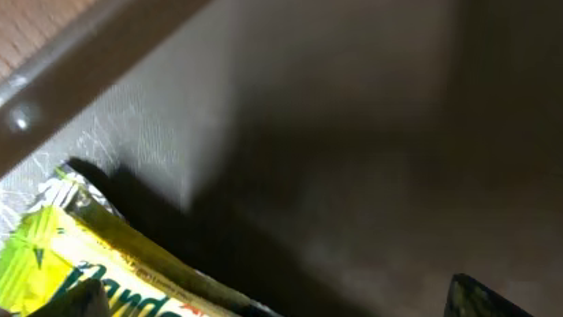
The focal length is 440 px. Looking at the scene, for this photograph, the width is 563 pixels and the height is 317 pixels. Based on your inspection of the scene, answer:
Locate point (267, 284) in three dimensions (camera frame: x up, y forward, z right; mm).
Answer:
(-38, 134, -4)

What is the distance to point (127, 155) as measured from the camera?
0.122 metres

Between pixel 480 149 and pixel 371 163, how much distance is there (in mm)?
33

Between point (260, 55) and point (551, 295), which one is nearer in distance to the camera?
point (260, 55)

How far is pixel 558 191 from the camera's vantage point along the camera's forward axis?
0.445 ft

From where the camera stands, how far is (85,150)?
12.1cm

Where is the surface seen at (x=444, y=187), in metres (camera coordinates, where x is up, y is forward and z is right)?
(-0.009, 0.133, 0.048)

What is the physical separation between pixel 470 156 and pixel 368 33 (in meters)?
0.047

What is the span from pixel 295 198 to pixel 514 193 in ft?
0.217

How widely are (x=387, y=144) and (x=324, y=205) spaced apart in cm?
2.5

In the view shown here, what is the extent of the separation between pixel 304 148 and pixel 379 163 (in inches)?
0.88

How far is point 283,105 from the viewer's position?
123 mm

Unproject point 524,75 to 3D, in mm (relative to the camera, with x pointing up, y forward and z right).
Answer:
(24, 127, 69)

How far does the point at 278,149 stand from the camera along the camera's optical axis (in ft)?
0.412

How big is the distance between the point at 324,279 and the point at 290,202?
0.088 feet

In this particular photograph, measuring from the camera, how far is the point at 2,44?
0.113 m

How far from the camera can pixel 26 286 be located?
118 mm

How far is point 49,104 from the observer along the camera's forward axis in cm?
11.7

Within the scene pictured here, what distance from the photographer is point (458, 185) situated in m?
0.133

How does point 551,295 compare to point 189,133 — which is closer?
point 189,133

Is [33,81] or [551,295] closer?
[33,81]
